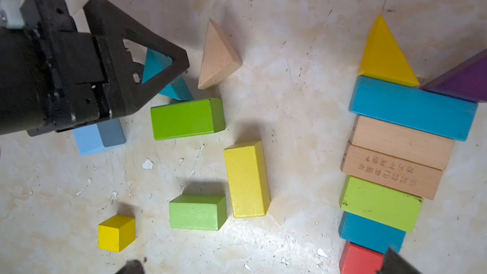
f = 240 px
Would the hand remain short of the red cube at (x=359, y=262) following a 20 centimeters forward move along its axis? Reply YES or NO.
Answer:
NO
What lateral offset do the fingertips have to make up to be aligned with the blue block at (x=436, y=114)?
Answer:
13.7 centimeters right
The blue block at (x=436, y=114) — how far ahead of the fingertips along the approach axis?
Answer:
around 11.8 centimeters
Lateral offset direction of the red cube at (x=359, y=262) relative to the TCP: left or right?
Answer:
right
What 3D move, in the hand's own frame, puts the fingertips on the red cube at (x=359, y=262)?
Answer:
8.4 centimeters right, 10.4 centimeters down and 8.4 centimeters forward
